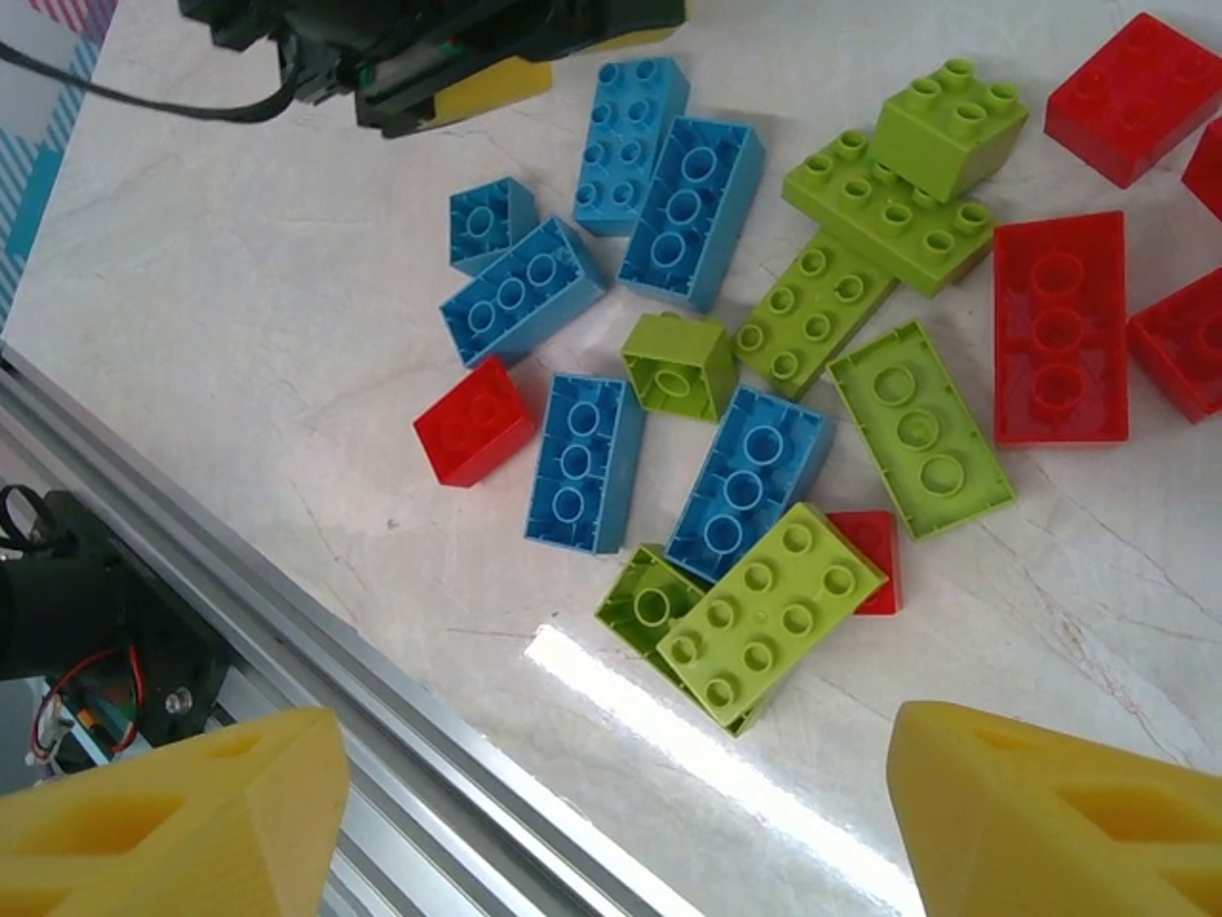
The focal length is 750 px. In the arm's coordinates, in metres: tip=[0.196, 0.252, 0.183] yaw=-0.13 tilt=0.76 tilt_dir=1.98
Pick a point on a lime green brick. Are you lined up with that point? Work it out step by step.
Lime green brick: pixel (944, 476)
Where the gripper would land if it went straight down: (846, 645)
Gap right in the picture ≈ 0.035 m
Gap up in the picture ≈ 0.052 m
Picture right, in the arm's axes = (cos(yaw), sin(yaw)) = (cos(-0.13), sin(-0.13)) = (0.992, -0.130)
Picture up, in the arm's axes = (-sin(yaw), cos(yaw)) = (0.130, 0.992)
Move = gap right × picture right + gap up × picture up = 0.035 × (0.992, -0.130) + 0.052 × (0.130, 0.992) = (0.041, 0.047) m
Goal = tip + move = (0.196, 0.252) + (0.041, 0.047) = (0.237, 0.299) m
Length of the move = √(0.041² + 0.047²) = 0.062 m
Lined up (within 0.02 m)? 0.062 ≥ 0.02, so no
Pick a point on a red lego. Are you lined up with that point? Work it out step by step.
Red lego: pixel (1148, 90)
Where the gripper would land if it went straight down: (846, 645)
Gap right in the picture ≈ 0.096 m
Gap up in the picture ≈ 0.154 m
Picture right, in the arm's axes = (cos(yaw), sin(yaw)) = (cos(-0.13), sin(-0.13)) = (0.992, -0.130)
Picture up, in the arm's axes = (-sin(yaw), cos(yaw)) = (0.130, 0.992)
Move = gap right × picture right + gap up × picture up = 0.096 × (0.992, -0.130) + 0.154 × (0.130, 0.992) = (0.115, 0.140) m
Goal = tip + move = (0.196, 0.252) + (0.115, 0.140) = (0.311, 0.392) m
Length of the move = √(0.115² + 0.140²) = 0.181 m
Lined up (within 0.02 m)? 0.181 ≥ 0.02, so no
